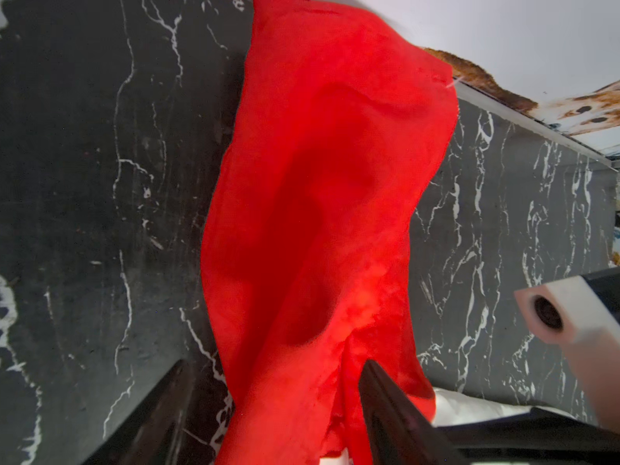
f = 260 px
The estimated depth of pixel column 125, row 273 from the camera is 10.9 cm.
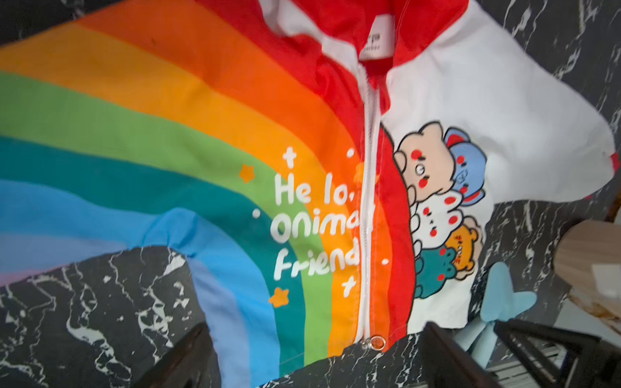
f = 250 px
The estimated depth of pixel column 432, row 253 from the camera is 30.9 cm.
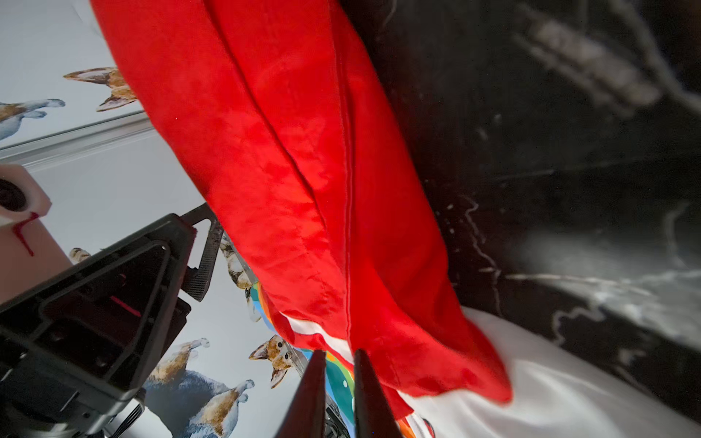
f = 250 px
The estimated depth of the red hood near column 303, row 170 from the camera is 9.1 cm.
